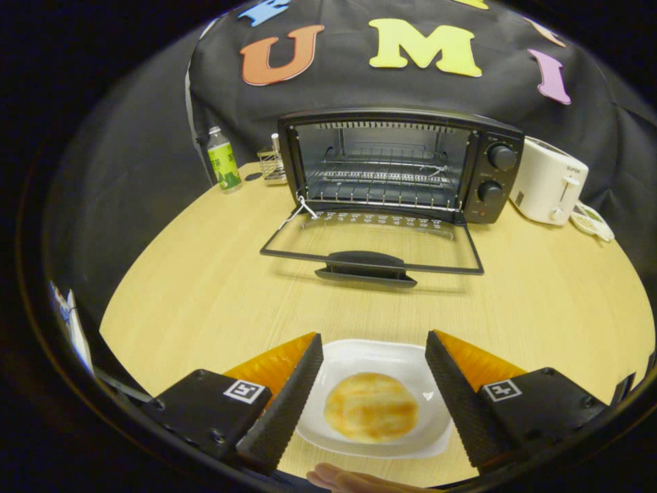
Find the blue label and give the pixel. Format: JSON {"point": null}
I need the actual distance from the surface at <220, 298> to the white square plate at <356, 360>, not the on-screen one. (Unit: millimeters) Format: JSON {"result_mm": 185}
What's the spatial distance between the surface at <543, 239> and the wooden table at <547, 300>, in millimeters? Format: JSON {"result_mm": 145}
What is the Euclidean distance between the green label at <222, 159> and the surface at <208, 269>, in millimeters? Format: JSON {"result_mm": 301}
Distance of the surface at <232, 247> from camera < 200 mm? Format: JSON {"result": false}
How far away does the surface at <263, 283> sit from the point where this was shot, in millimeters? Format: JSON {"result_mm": 260}
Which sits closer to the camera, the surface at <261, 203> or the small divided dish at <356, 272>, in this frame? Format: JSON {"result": null}
